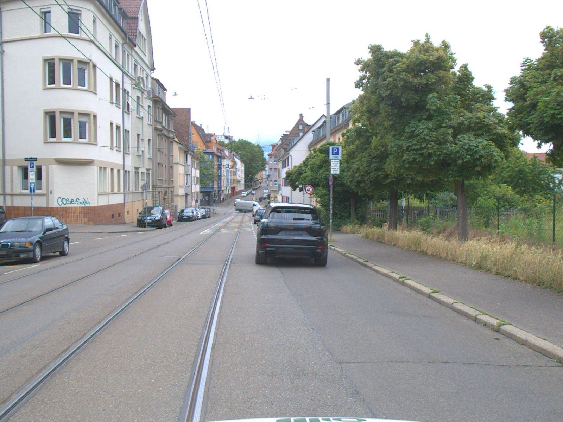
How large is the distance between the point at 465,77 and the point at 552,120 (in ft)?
31.0

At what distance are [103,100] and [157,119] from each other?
25.7 m

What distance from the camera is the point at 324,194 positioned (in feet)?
121

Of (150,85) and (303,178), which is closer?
(303,178)

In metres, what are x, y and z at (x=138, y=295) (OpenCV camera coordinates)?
(-2.57, 1.45, 10.24)

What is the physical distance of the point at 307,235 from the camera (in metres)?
14.7

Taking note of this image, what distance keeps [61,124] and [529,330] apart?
35396mm

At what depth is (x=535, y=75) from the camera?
940cm

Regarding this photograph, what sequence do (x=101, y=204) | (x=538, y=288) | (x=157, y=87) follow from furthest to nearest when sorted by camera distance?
(x=157, y=87) → (x=101, y=204) → (x=538, y=288)

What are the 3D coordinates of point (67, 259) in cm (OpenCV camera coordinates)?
(-665, 144, 1780)

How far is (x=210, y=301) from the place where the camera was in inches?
365

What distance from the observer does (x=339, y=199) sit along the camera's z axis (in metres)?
35.7

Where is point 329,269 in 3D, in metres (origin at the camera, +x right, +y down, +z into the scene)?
(1.27, 1.46, 14.94)

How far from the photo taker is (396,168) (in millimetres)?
16398

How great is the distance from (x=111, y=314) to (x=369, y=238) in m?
19.5

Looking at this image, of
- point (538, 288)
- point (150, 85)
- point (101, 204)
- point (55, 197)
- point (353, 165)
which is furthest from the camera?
point (150, 85)

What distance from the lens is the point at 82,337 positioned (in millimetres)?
6840

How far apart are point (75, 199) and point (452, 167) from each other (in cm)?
2931

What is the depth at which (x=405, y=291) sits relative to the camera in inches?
442

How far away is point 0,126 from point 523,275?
121ft

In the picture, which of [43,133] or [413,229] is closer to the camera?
[413,229]

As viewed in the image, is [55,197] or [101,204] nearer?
[55,197]

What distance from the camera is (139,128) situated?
171 ft
